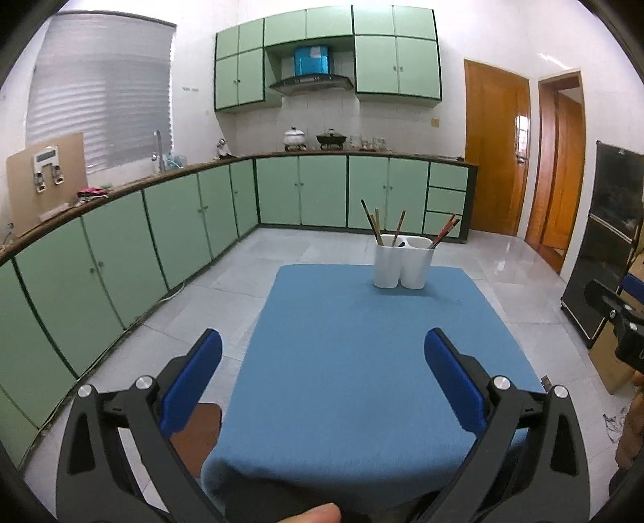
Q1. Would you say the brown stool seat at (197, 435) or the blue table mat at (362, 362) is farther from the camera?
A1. the brown stool seat

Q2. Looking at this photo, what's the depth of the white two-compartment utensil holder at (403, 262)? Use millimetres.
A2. 595 millimetres

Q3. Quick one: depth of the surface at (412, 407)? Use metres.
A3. 0.324 metres

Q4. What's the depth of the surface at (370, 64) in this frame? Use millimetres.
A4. 1659 millimetres

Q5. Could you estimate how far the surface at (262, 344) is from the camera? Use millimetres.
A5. 463 millimetres

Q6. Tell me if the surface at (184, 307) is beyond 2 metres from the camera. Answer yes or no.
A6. no

